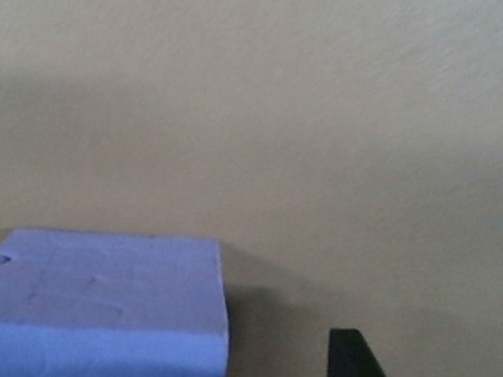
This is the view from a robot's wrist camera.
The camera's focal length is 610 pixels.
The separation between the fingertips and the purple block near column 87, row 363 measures 46 mm.
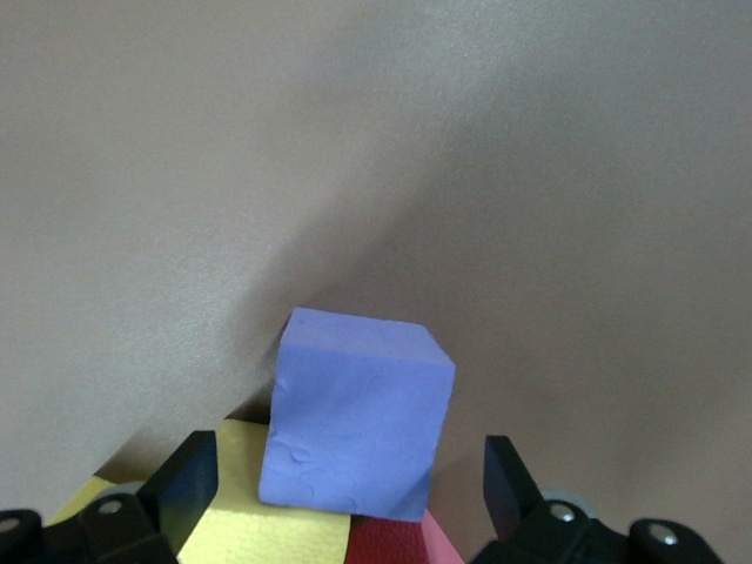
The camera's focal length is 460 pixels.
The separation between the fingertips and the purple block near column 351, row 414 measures 21 mm.
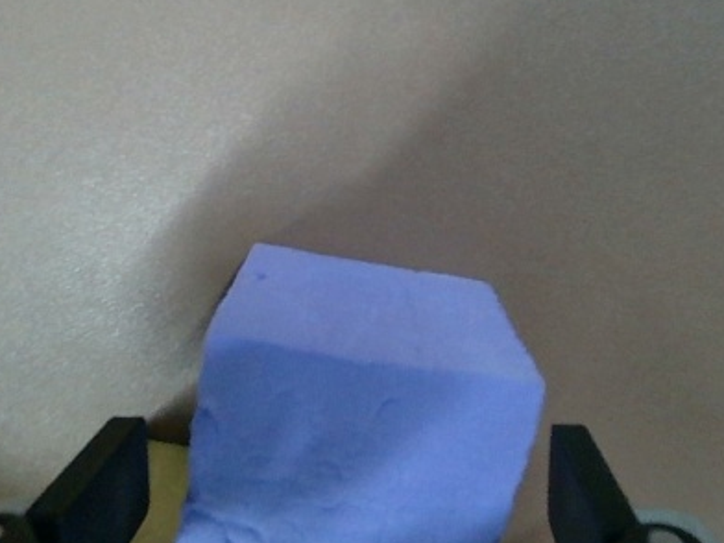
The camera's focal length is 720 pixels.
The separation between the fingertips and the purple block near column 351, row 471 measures 39 mm.
